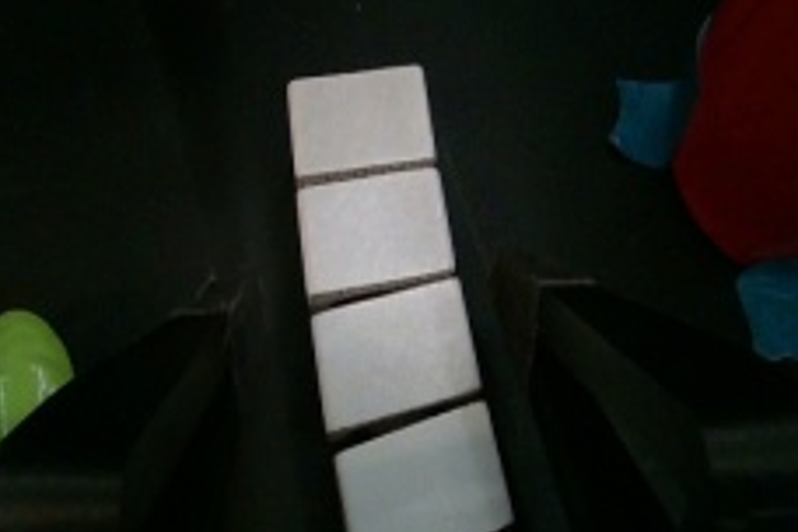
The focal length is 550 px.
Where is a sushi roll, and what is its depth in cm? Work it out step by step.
Location: (390, 320)
Edges: (312, 335), (463, 304)
Size in pixels = sqrt((463 - 312)**2 + (335 - 304)**2) = 154 px
Physical size ~ 3.6 cm
Distance = focal length * physical size / size in pixels = 550 * 3.6 / 154 = 12.9 cm
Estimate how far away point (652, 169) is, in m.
0.18
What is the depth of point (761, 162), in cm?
13.7
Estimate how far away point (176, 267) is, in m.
0.16
